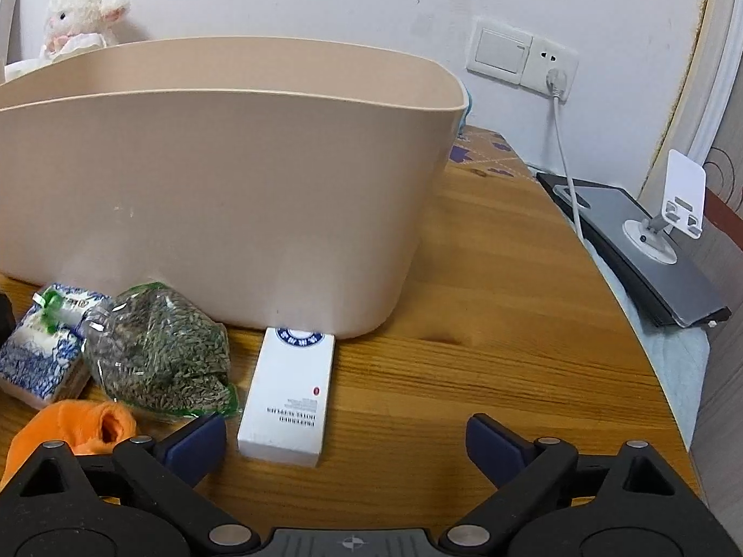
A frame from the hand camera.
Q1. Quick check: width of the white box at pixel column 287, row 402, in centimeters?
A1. 3.1

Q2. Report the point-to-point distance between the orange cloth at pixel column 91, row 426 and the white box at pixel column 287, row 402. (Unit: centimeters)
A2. 7.7

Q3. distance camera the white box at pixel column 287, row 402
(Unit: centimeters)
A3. 15.7

